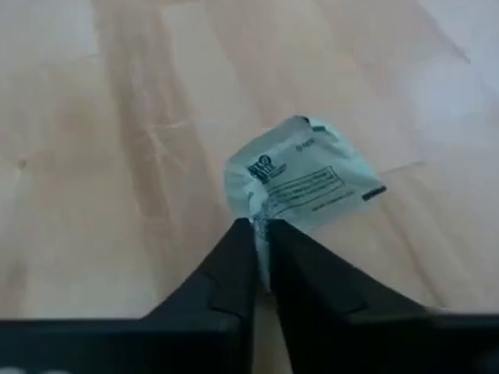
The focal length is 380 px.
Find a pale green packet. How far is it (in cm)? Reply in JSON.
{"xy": [302, 179], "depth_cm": 9.2}
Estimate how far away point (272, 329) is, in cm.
8.4
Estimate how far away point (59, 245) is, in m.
0.09
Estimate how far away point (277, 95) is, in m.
0.11
